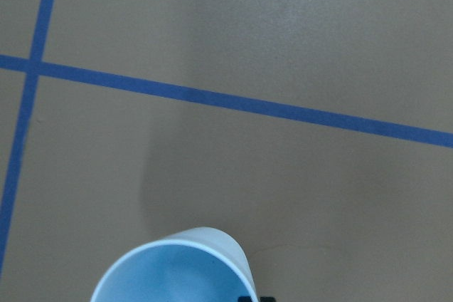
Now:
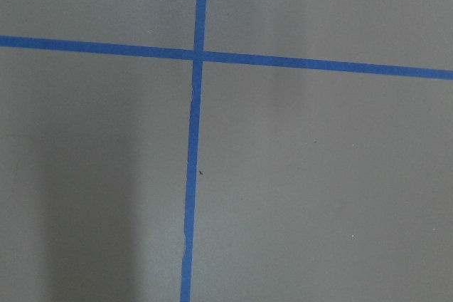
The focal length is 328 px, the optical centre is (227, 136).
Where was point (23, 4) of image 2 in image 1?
[372, 79]
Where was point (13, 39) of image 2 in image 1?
[353, 122]
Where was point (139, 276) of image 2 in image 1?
out of view
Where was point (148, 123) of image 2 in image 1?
out of view
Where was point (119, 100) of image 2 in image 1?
out of view
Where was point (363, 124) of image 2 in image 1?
out of view
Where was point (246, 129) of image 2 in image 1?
out of view
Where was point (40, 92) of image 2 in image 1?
[378, 194]
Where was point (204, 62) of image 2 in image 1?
out of view
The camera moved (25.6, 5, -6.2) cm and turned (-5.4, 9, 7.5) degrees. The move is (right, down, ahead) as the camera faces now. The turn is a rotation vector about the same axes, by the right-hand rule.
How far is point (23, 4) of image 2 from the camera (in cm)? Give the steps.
Match in image 1: (372, 79)
Lens distortion: small
With the camera's turn undone = (372, 79) rotated by (5.4, -9, -7.5) degrees = (306, 36)
Shift in x = 306 − 23 = 283 px
Pixels from centre = 306 − 227 = 79 px
Depth = (focal length × move right − pixels from centre × move ahead) / shift = (328 × 25.6 − 79 × (-6.2)) / 283 = (8396.8 − (-489.8)) / 283 = 8886.6 / 283 = 31.4 cm
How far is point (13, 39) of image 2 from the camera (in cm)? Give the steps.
Match in image 1: (353, 122)
Lens distortion: small
With the camera's turn undone = (353, 122) rotated by (5.4, -9, -7.5) degrees = (293, 80)
Shift in x = 293 − 13 = 280 px
Pixels from centre = 293 − 227 = 66 px
Depth = (focal length × move right − pixels from centre × move ahead) / shift = (328 × 25.6 − 66 × (-6.2)) / 280 = (8396.8 − (-409.2)) / 280 = 8806 / 280 = 31.4 cm
